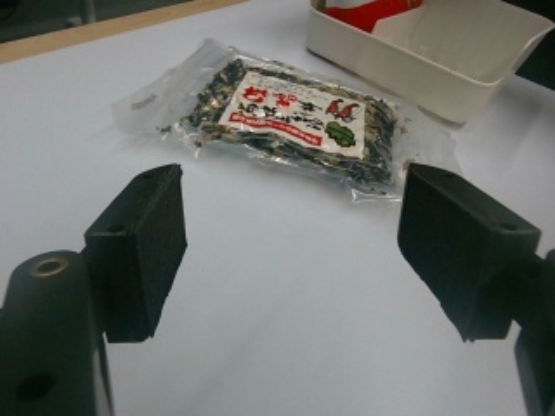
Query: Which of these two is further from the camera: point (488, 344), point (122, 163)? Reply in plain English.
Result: Between point (488, 344) and point (122, 163), the more distant from the lens is point (122, 163).
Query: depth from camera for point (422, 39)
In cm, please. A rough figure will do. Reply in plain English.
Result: The distance from the camera to point (422, 39) comes out to 48 cm.
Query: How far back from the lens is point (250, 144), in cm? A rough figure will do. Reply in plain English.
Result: Measured from the camera, point (250, 144) is 29 cm away.
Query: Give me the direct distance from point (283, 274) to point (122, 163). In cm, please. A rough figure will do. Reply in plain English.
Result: The vector from point (283, 274) to point (122, 163) has a length of 14 cm.
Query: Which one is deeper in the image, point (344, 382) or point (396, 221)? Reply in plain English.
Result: Of point (396, 221) and point (344, 382), the camera is farther from point (396, 221).
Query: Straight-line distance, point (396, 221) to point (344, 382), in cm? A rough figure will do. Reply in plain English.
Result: Going straight from point (396, 221) to point (344, 382) covers 13 cm.
